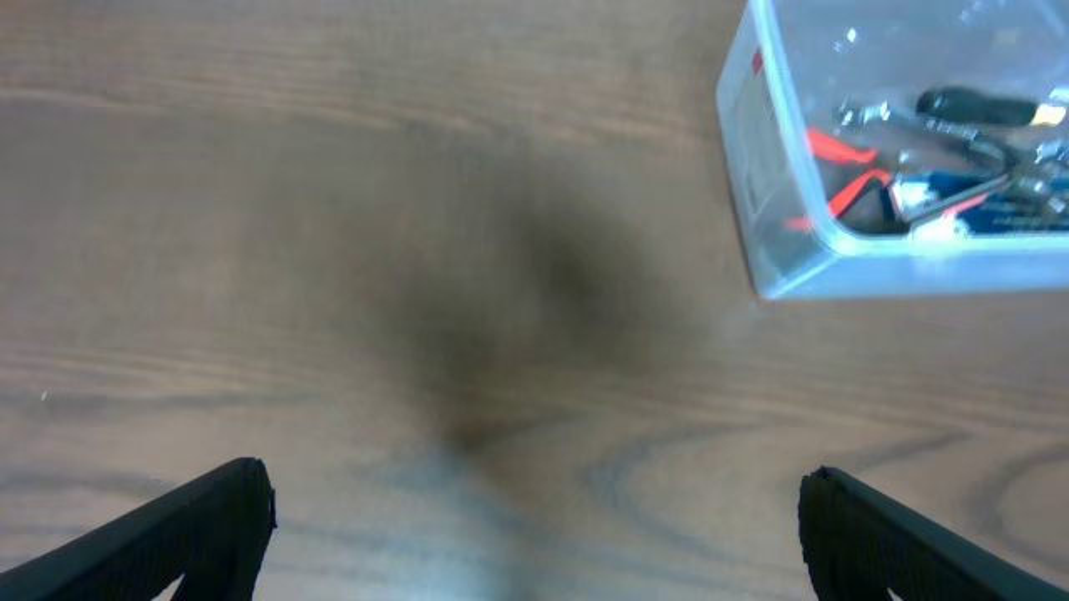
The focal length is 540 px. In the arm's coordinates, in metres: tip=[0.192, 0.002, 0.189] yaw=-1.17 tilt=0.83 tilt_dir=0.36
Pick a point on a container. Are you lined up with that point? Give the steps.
Container: at (825, 52)
Where the gripper would land if lowered vertically: (518, 504)
Error right in the picture ~ 0.221 m
Error up in the picture ~ 0.311 m
Picture right, in the arm's axes = (cos(yaw), sin(yaw)) = (cos(-1.17), sin(-1.17)) = (0.390, -0.921)
Picture up, in the arm's axes = (-sin(yaw), cos(yaw)) = (0.921, 0.390)
Move = error right * picture right + error up * picture up = 0.221 * (0.390, -0.921) + 0.311 * (0.921, 0.390) = (0.373, -0.082) m
New position = tip + move = (0.192, 0.002) + (0.373, -0.082) = (0.565, -0.080) m
Distance to move = sqrt(0.373**2 + (-0.082)**2) = 0.382 m
Lined up (within 0.02 m)? 0.382 >= 0.02, so no
